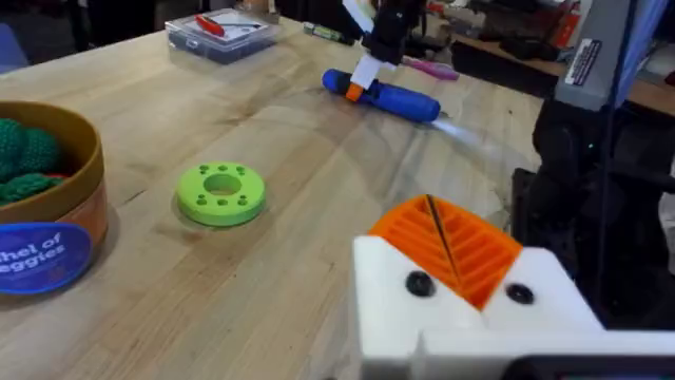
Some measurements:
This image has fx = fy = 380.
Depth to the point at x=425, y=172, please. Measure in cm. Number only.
53.1
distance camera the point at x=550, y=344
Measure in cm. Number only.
8.7
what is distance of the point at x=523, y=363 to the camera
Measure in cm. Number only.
8.5
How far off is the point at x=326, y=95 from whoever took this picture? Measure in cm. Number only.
66.9
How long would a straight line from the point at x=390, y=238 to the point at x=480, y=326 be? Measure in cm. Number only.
4.4
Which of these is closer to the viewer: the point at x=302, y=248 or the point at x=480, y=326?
point at x=480, y=326
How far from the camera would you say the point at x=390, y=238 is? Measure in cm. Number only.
13.7
